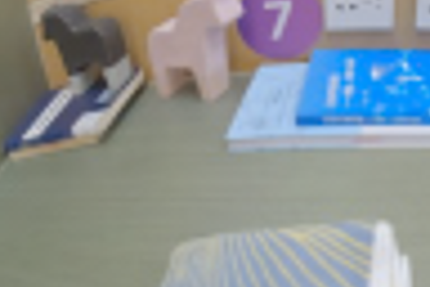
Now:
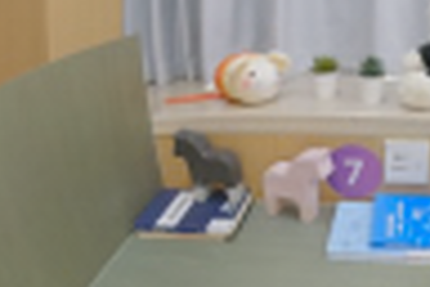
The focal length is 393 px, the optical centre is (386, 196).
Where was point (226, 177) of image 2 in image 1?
[100, 52]
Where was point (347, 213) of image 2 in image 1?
[267, 79]
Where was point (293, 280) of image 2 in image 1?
[172, 191]
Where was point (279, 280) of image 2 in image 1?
[153, 193]
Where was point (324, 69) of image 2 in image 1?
out of view
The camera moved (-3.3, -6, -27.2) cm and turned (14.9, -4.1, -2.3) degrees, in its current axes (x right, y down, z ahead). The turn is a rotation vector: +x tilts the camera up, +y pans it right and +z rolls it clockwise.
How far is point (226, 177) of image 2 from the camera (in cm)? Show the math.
Same point in image 1: (100, 52)
Lens distortion: too large to triangulate
Estimated depth ≈ 72.9 cm
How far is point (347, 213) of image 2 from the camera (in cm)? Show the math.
Same point in image 1: (267, 79)
Lens distortion: too large to triangulate
Estimated depth ≈ 77.5 cm
